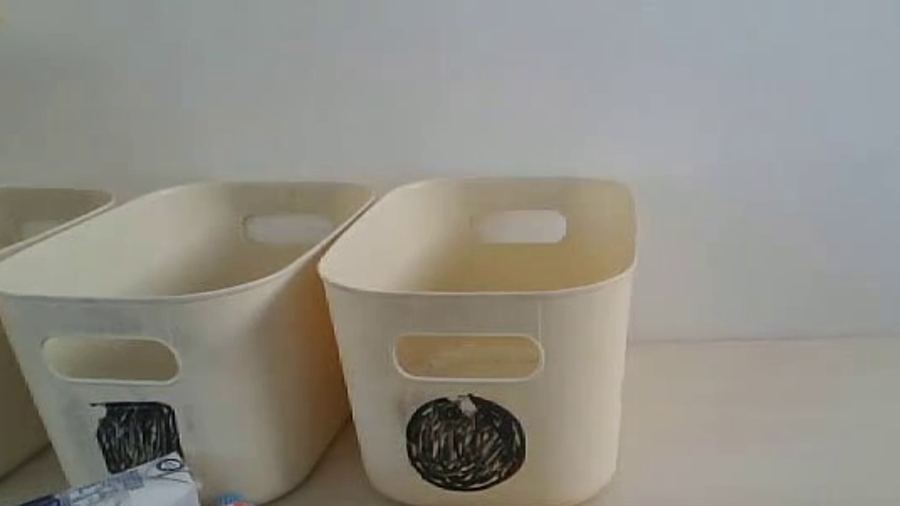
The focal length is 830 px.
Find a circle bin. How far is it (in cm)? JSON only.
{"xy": [487, 427], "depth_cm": 45.4}
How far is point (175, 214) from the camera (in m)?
0.63
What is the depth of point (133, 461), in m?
0.48
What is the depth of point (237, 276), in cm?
66.5
